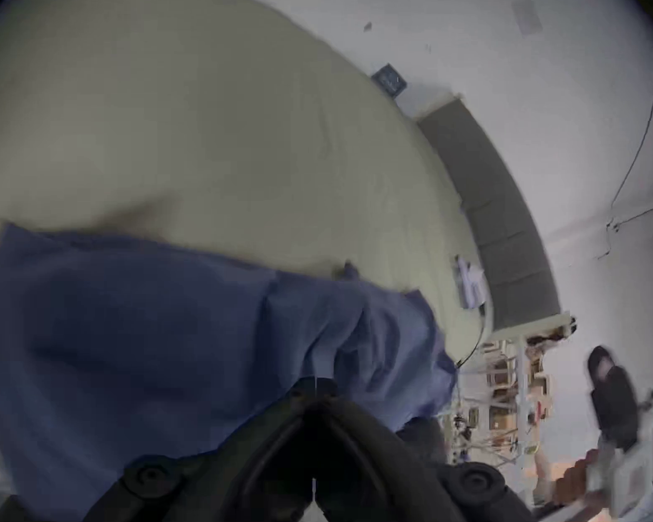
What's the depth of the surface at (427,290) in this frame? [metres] 0.371 m.
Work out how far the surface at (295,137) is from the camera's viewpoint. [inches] 9.3 in.
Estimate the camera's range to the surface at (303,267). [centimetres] 18.6 cm.
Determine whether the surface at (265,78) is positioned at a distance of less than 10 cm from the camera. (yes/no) No.
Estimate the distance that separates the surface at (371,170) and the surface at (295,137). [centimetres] 15.6 cm.
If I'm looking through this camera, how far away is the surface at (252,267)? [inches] 5.9 in.
